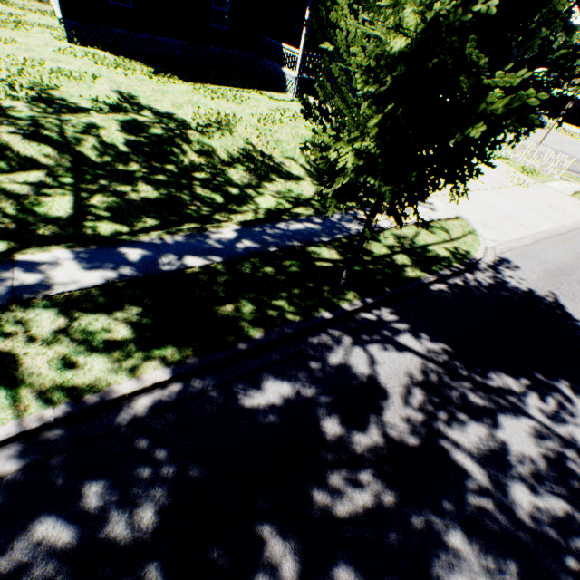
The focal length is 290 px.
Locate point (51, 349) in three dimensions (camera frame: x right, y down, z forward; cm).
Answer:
(-328, 82, 398)

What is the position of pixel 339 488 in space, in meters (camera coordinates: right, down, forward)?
(0.61, 2.46, 3.59)

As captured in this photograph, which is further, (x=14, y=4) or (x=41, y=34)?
(x=14, y=4)

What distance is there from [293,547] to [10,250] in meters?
6.40

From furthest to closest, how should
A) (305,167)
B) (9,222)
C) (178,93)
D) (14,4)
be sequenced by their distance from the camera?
(14,4)
(178,93)
(305,167)
(9,222)

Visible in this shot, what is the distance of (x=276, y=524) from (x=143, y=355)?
2.75 m

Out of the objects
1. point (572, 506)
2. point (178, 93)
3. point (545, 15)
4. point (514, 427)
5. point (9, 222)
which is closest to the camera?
point (545, 15)

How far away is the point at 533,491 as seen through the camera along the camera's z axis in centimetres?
404

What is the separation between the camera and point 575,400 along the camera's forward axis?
541cm

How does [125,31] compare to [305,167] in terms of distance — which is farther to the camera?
[125,31]

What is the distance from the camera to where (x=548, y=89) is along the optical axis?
3.52 meters

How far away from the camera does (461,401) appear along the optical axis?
488 cm

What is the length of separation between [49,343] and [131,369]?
1.22 metres

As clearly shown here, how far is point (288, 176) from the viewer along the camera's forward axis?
9820 millimetres

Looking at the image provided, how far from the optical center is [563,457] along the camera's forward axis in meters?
4.51

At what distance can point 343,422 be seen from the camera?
165 inches

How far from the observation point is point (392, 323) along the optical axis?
19.4 feet

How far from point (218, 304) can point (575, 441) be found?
635 centimetres

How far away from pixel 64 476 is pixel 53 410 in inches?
30.3

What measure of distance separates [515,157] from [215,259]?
2256 centimetres

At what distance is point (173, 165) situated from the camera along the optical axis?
846 centimetres

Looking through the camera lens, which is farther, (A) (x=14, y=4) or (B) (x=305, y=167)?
(A) (x=14, y=4)

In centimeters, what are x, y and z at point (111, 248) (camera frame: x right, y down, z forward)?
(-345, -80, 562)
